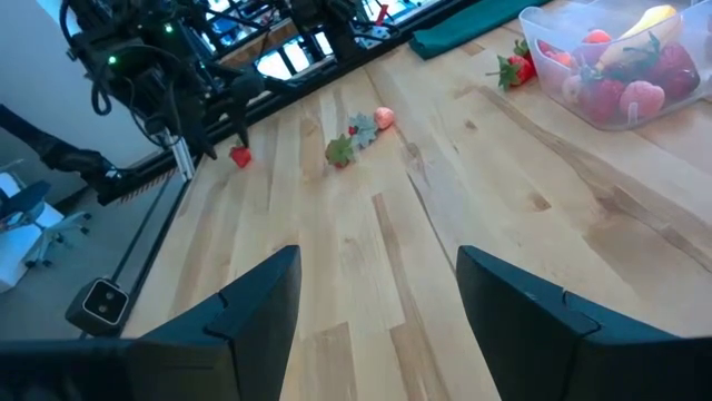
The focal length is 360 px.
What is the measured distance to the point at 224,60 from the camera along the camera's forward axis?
162.9 centimetres

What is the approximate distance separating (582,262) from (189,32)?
22.58 inches

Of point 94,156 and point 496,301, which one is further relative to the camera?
point 94,156

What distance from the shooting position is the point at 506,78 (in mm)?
404

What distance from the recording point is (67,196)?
358.8 centimetres

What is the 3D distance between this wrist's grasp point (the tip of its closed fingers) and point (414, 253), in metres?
0.19

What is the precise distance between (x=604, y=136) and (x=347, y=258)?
0.24 meters

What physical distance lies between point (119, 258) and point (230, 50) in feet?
5.95

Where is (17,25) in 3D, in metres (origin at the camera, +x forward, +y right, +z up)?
(2.855, -2.690, 1.390)

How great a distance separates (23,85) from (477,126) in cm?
405.4

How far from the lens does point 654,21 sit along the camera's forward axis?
320 millimetres

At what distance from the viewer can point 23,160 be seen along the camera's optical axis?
127.55 inches

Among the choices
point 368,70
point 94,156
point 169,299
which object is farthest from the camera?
point 94,156

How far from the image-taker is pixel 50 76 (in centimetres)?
305.2

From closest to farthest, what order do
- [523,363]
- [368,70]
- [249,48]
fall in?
[523,363] → [368,70] → [249,48]

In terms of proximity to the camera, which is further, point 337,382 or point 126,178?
point 126,178

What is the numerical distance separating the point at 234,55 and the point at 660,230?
5.702 ft

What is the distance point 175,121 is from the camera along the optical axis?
19.46 inches

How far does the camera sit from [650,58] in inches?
9.82

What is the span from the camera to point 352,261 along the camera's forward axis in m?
0.32

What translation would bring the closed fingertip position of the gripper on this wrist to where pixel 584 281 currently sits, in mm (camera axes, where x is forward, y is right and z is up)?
(109, 128, -30)

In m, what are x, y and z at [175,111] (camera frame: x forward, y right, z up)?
(0.476, -0.239, 0.117)

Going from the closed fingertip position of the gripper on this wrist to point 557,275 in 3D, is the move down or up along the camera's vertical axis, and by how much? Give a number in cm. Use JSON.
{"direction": "down", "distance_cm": 2.9}

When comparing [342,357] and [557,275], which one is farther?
[342,357]

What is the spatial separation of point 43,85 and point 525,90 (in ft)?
13.14

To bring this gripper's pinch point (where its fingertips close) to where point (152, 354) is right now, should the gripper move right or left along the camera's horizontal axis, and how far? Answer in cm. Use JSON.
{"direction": "left", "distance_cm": 3.2}

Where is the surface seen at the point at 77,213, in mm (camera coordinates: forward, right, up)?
(3549, -2763, -126)
